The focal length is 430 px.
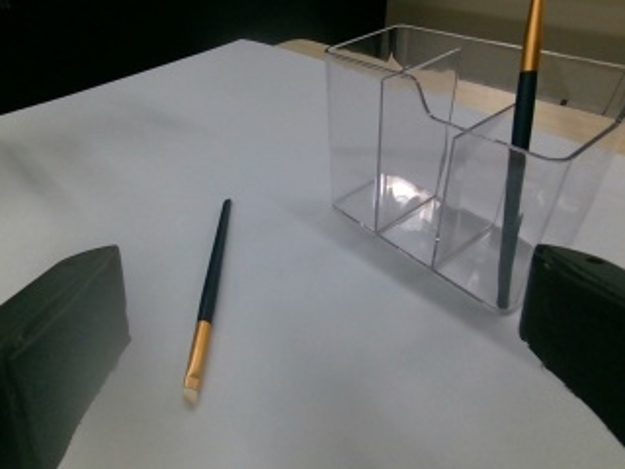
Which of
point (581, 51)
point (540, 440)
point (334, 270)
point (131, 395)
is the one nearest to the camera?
point (540, 440)

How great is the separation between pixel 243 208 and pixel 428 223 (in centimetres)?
12.6

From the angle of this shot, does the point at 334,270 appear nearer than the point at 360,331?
No

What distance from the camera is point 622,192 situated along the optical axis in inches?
10.81

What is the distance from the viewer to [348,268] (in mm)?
237

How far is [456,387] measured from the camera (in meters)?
0.179

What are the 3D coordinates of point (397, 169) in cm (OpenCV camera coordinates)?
(4.2, -3.3, 21.4)

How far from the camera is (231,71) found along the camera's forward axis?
499 millimetres

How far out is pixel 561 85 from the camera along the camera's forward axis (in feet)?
0.623

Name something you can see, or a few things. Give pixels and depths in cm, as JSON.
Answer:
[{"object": "loose brush", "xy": [208, 294], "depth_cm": 22.0}]

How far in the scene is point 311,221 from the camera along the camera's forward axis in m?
0.270

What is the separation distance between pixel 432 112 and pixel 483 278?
0.094 metres

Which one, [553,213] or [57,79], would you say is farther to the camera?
[57,79]

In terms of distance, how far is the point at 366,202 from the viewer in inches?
9.84

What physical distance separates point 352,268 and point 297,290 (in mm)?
33

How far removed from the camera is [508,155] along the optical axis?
16.3 cm

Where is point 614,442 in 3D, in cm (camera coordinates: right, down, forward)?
(10.9, 7.6, 16.1)

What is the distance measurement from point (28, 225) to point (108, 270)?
0.878 ft
